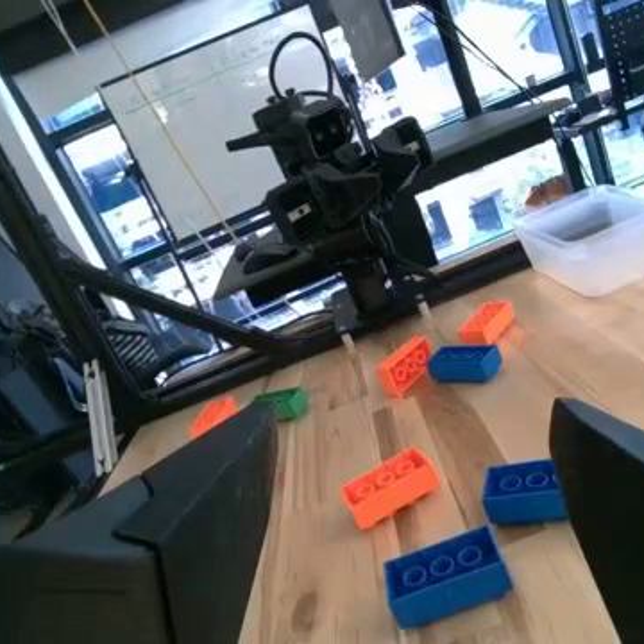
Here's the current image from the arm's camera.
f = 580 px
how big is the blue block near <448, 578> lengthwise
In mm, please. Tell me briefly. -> Roughly 63 mm.
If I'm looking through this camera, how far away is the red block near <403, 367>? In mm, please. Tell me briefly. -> Somewhere near 580 mm.
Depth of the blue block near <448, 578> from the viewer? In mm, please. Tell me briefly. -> Somewhere near 309 mm.
